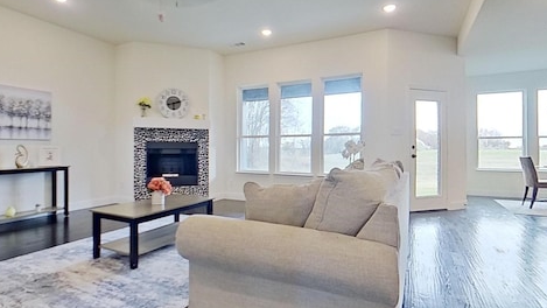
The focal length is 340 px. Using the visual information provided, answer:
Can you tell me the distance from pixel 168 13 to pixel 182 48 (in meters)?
1.65

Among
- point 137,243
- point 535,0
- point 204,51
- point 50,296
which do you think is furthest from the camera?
point 204,51

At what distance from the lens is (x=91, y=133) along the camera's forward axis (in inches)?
228

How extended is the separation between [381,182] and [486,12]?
3.79 metres

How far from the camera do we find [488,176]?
7.96 meters

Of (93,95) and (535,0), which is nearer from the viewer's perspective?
(535,0)

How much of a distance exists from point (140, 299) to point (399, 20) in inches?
202

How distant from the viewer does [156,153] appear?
20.7 ft

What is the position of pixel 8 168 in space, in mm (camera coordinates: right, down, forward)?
(-3655, 201, 4423)

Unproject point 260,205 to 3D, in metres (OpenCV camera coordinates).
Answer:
(-0.08, 0.28, 1.87)

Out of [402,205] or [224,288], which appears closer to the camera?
[224,288]

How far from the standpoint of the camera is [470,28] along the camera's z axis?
497 cm

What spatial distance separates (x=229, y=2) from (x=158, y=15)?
120 cm

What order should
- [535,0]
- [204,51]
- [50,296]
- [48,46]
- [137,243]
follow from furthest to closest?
[204,51]
[48,46]
[535,0]
[137,243]
[50,296]

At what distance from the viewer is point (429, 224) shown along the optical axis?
4952 mm

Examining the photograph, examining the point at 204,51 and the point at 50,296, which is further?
the point at 204,51

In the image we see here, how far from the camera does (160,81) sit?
6.25 meters

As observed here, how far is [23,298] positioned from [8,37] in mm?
4018

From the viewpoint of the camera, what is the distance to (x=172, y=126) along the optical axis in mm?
6267

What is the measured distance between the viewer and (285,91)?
6.70m

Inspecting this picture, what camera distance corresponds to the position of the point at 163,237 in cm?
348

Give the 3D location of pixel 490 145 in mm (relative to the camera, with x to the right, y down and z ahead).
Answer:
(4736, -200, 7978)

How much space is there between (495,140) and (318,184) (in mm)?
7633
